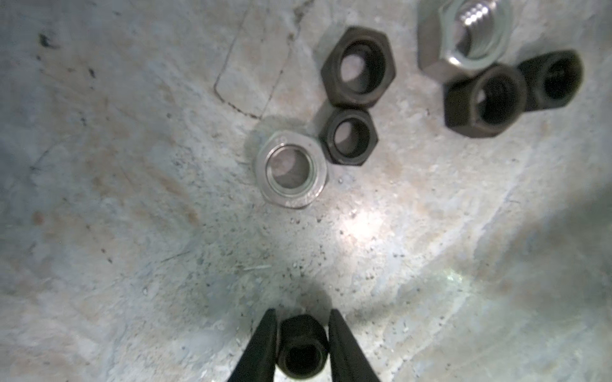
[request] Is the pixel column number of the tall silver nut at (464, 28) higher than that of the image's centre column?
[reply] Yes.
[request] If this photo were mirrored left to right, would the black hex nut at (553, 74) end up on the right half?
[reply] No.
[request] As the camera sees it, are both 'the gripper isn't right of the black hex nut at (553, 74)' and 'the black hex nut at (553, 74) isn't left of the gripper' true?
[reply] Yes.
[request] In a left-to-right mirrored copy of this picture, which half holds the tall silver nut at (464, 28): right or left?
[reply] Left.
